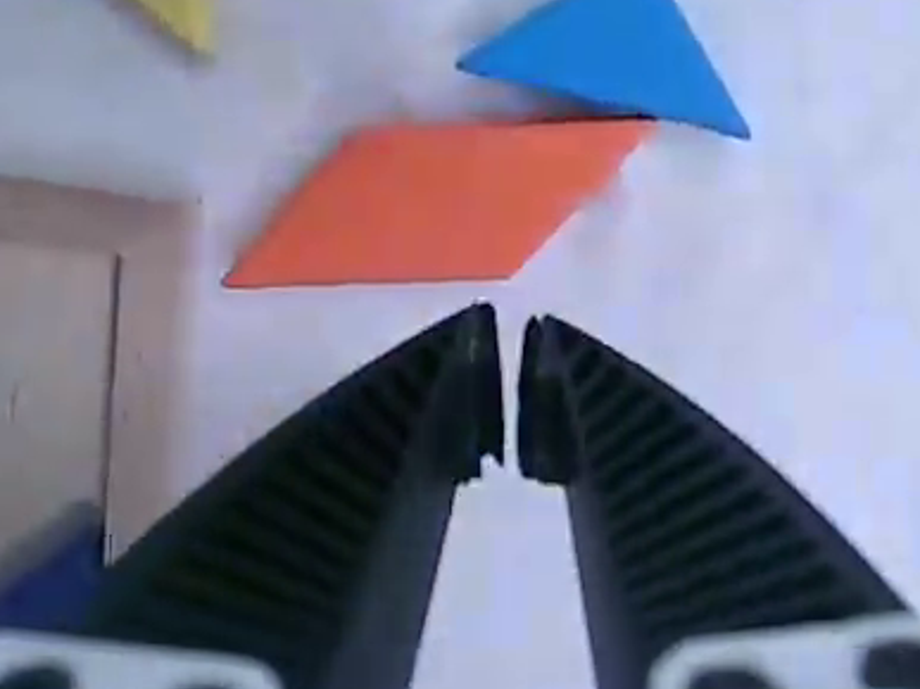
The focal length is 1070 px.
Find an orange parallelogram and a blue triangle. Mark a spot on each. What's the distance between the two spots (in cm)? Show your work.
Orange parallelogram: pixel (414, 203), depth ≈ 17.5 cm
Blue triangle: pixel (614, 43), depth ≈ 16.6 cm
Difference in the image plane ≈ 4.1 cm
Depth difference = 17.5 − 16.6 = 0.9 cm
Total distance = √(difference in the image plane² + depth difference²) = √(4.1² + 0.9²) = 4.2 cm
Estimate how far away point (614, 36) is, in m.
0.166
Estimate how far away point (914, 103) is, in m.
0.174
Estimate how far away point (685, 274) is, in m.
0.181
